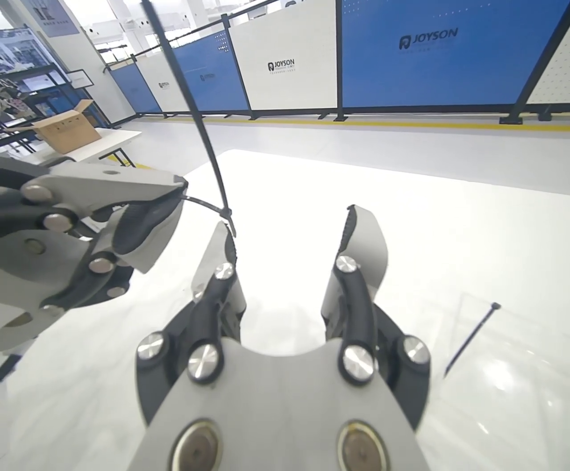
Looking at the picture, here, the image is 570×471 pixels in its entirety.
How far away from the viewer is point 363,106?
2.05 m

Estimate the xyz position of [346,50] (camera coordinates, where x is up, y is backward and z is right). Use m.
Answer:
(1.584, -1.816, 0.524)

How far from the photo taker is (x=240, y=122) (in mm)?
2699

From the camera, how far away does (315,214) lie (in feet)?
1.15

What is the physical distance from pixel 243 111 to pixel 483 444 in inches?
129.75

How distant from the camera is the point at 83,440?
18.3 centimetres

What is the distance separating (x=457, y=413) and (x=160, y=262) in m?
0.41

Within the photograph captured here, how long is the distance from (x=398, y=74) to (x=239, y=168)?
6.581ft

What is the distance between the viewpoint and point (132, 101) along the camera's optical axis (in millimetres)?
4007

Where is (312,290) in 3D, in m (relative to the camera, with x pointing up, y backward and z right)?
(-0.082, -0.254, 0.032)

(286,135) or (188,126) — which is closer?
(286,135)

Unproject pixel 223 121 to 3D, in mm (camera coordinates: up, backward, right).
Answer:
(1482, -2859, -929)

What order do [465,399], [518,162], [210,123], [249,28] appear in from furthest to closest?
1. [210,123]
2. [249,28]
3. [518,162]
4. [465,399]

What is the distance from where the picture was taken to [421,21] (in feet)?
4.85

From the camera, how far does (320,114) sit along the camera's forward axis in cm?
230.2

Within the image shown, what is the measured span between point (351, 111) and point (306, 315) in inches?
94.95

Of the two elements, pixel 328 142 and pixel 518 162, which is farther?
pixel 328 142

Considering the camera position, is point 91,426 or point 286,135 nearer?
point 91,426

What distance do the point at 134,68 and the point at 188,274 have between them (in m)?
4.77

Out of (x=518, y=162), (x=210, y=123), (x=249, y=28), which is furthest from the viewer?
(x=210, y=123)

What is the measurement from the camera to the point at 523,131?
1387mm

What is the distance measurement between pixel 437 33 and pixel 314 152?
1.21 metres

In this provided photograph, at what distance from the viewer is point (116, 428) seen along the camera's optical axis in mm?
187
